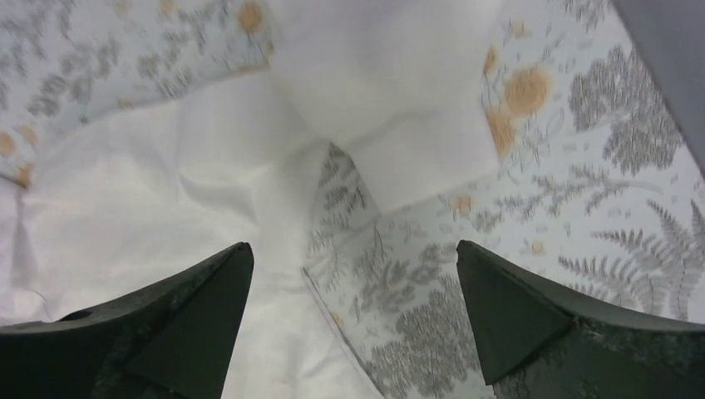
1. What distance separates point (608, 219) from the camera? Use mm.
Approx. 262 millimetres
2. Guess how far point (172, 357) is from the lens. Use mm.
Approx. 86 millimetres
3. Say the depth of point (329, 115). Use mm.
Approx. 272 millimetres
